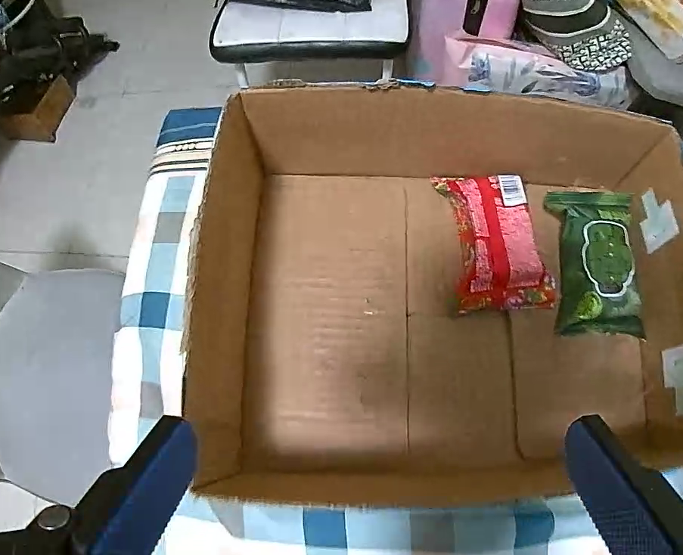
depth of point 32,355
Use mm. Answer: Approx. 648 millimeters
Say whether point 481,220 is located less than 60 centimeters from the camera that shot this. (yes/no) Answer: Yes
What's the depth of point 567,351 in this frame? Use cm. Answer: Approx. 32.3 centimeters
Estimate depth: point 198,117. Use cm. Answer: Approx. 42.8 centimeters
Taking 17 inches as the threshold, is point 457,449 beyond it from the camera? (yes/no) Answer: No
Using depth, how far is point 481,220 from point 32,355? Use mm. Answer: Approx. 723 millimeters
